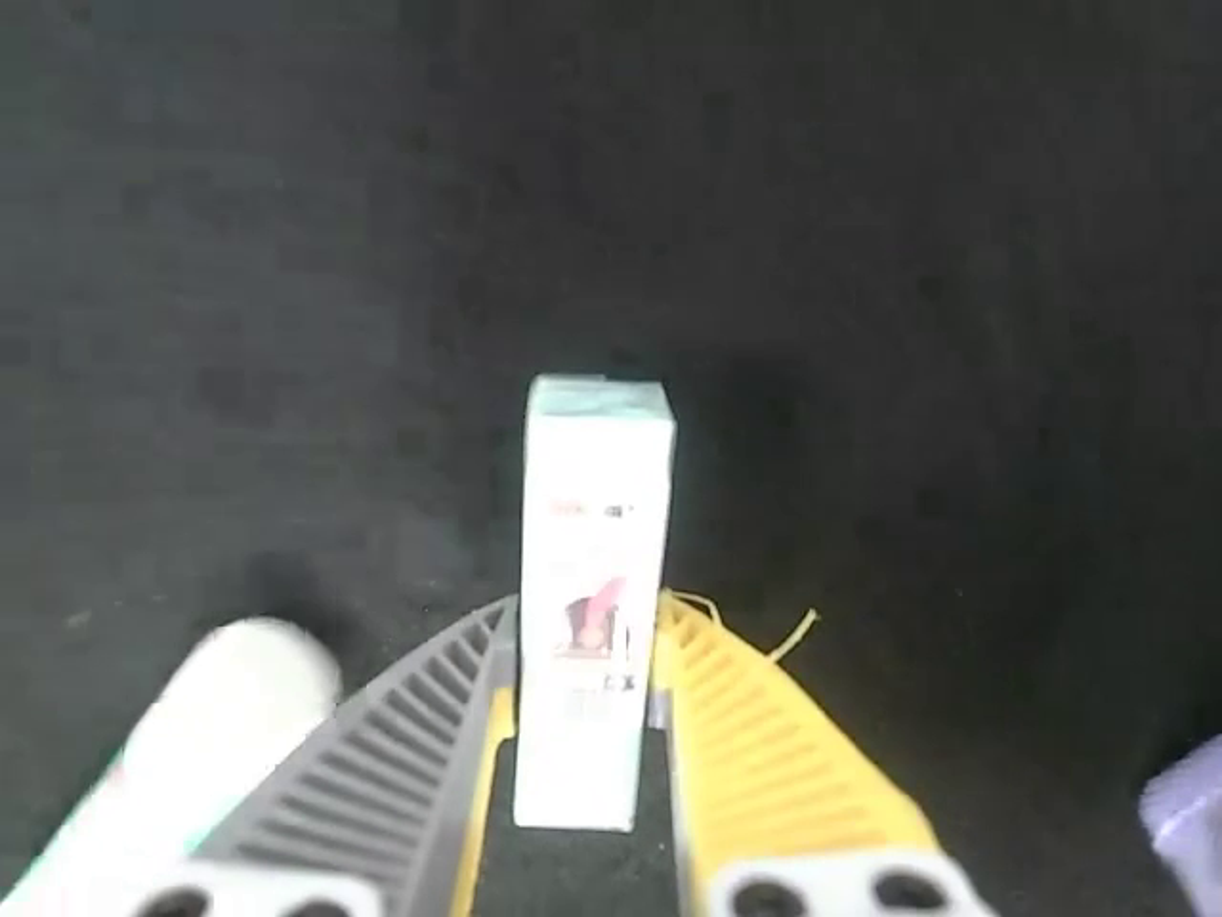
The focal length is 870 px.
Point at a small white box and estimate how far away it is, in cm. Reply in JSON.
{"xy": [600, 438], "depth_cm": 10.3}
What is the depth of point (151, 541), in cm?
13.8
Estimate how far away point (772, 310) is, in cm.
12.2
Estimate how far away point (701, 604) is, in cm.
14.1
